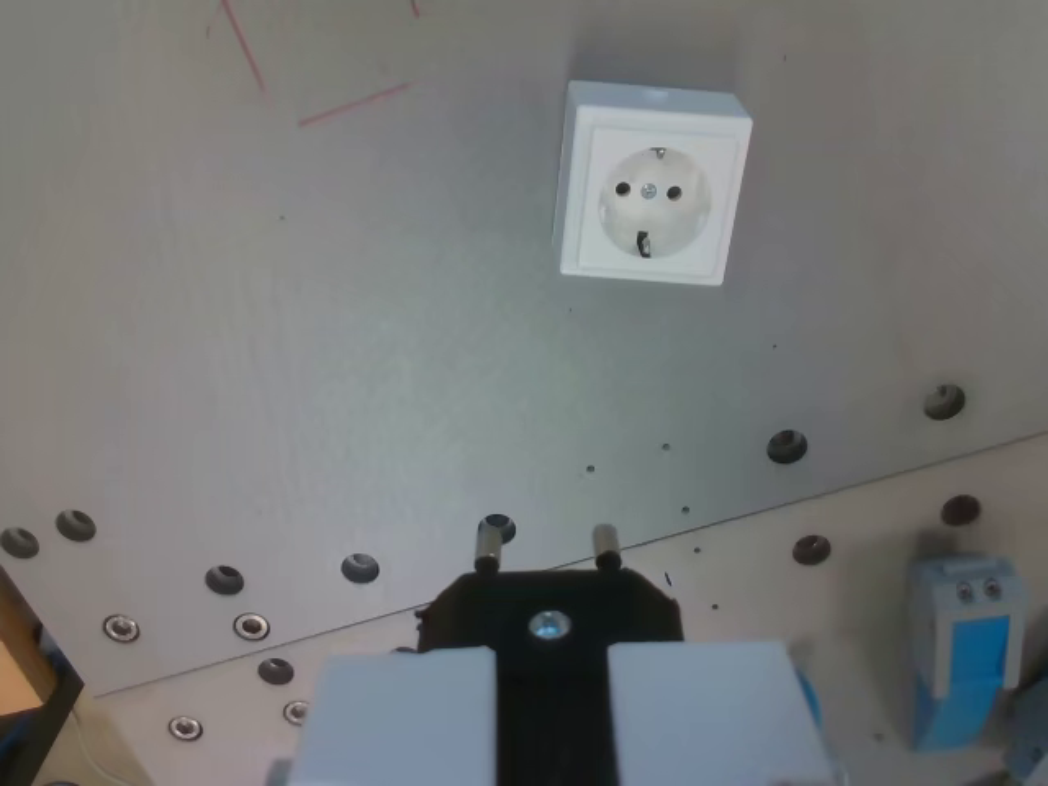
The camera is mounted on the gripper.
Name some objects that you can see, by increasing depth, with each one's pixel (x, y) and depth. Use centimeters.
white power socket: [650, 177]; 35.8 cm
blue gray terminal block: [966, 613]; 44.8 cm

